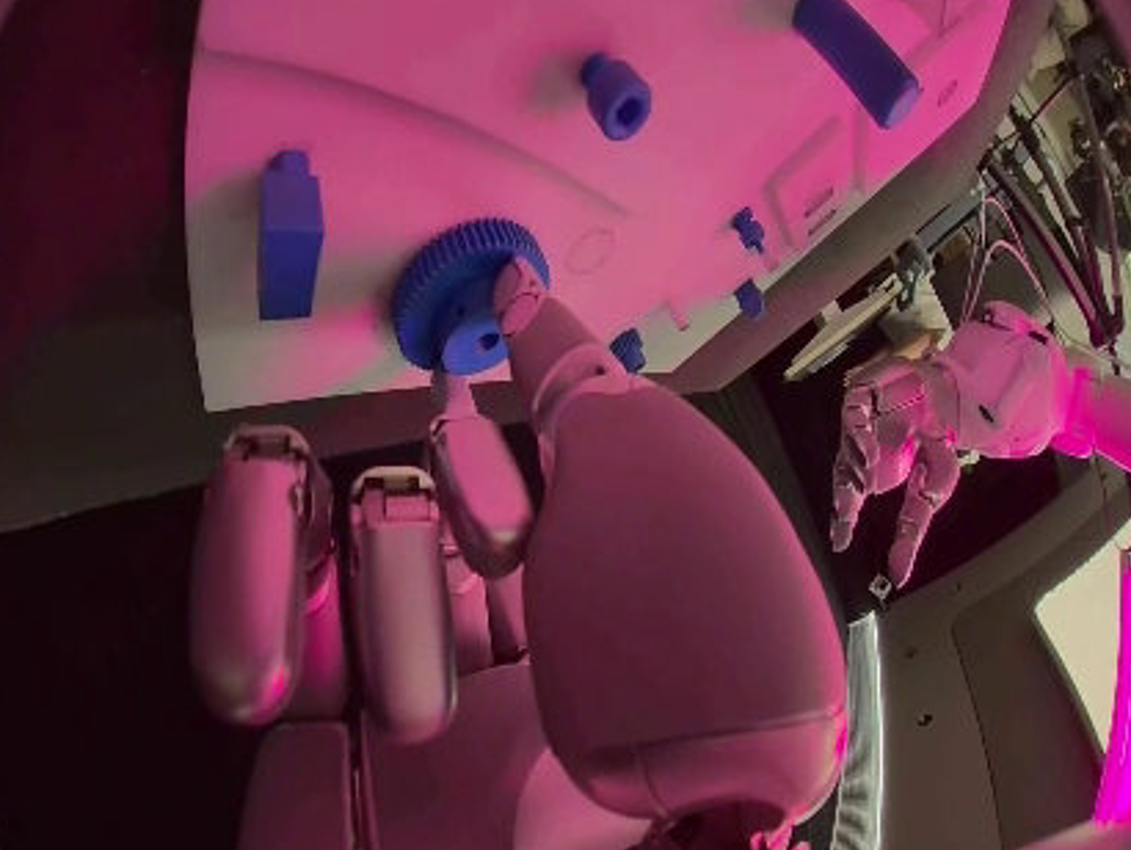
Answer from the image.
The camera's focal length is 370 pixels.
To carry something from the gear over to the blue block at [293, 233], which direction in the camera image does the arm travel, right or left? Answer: left
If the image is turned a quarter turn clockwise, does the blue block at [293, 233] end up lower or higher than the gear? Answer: higher
